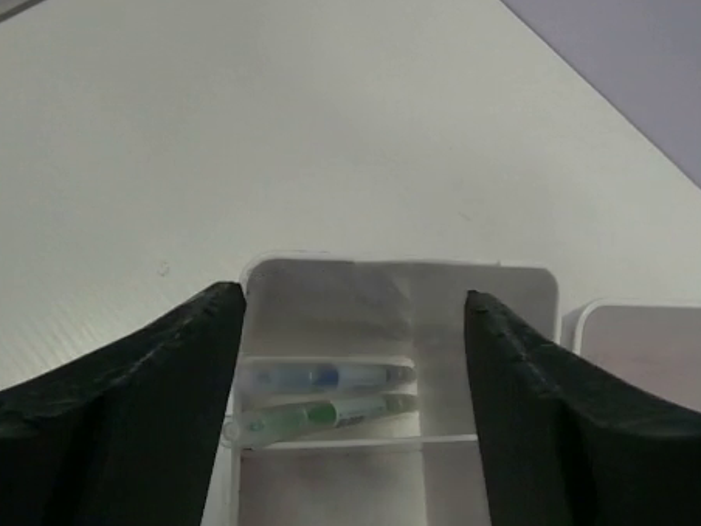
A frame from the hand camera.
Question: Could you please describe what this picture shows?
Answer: Two dark gripper fingers reach over a pale divided container holding two translucent pen-like items, with part of another container to the right, on a whitish surface.

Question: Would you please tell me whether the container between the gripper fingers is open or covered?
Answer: It is open at the top.

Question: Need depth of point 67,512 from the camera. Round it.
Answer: 7 centimeters

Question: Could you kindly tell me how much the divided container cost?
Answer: The photo can't show that.

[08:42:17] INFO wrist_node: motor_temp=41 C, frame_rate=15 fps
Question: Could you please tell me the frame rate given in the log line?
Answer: The frame rate is 15 fps.

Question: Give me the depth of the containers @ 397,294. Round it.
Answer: 18 centimeters

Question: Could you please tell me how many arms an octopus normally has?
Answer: Eight arms.

